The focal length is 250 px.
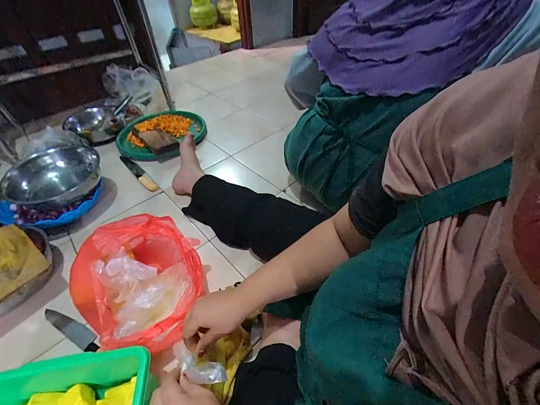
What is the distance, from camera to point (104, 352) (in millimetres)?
414

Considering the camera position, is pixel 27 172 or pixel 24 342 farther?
pixel 27 172

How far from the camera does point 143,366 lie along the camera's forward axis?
417mm

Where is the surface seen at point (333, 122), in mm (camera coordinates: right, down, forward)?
(153, -192, 597)

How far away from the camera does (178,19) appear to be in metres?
2.02

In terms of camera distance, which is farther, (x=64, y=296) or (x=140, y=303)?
(x=64, y=296)

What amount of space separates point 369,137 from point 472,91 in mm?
386

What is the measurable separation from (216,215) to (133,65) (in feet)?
4.03

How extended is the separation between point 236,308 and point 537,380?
0.36 m

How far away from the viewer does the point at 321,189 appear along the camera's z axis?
28.02 inches

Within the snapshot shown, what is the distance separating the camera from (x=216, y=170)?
3.140ft

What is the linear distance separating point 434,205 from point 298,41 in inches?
89.87

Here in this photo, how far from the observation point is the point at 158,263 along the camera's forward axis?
673mm

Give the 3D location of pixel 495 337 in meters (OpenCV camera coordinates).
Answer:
(0.128, 0.076, 0.141)

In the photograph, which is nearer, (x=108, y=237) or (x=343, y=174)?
(x=108, y=237)

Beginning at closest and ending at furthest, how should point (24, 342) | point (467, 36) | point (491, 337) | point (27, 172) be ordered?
point (491, 337) → point (467, 36) → point (24, 342) → point (27, 172)

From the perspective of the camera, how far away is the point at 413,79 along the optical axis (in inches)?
18.88

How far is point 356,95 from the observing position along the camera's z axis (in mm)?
546

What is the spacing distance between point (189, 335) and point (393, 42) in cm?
66.2

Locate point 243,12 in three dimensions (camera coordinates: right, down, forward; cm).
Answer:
(-16.0, -112.5, 146.8)

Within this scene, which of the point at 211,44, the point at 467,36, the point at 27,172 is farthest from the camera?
the point at 211,44

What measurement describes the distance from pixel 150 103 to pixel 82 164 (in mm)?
611

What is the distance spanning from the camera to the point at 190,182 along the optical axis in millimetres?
848
